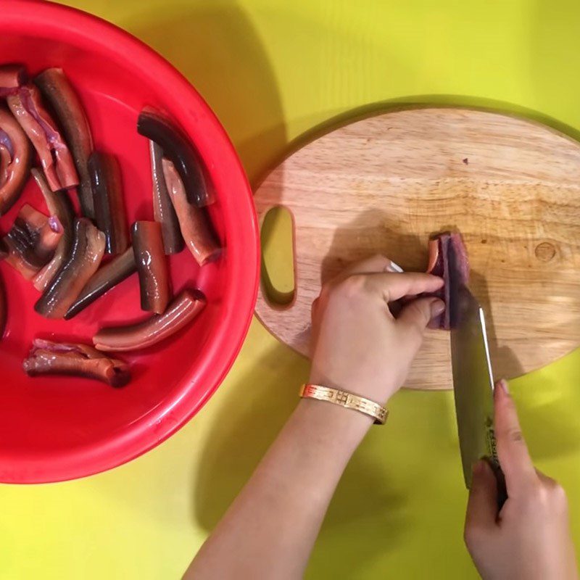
Q1. Verify: width of the eel piece on cutting board > 5 cm?
[a] No
[b] Yes
A1. a

Q2. Does a 5 cm opening suffice to grasp the oval cutting board handle hole across its width?
[a] No
[b] Yes
A2. b

Q3. From the image, estimate how long the gold bracelet really is.
[a] 7 cm
[b] 11 cm
A3. a

Q4. The eel piece on cutting board length?
[a] 20 cm
[b] 14 cm
[c] 10 cm
[d] 7 cm
A4. d

Q5. Estimate depth: the gold bracelet.
[a] 65 cm
[b] 676 cm
[c] 142 cm
[d] 310 cm
A5. a

Q6. Measure the oval cutting board handle hole for me, longest side.
[a] 2 cm
[b] 8 cm
[c] 17 cm
[d] 4 cm
A6. b

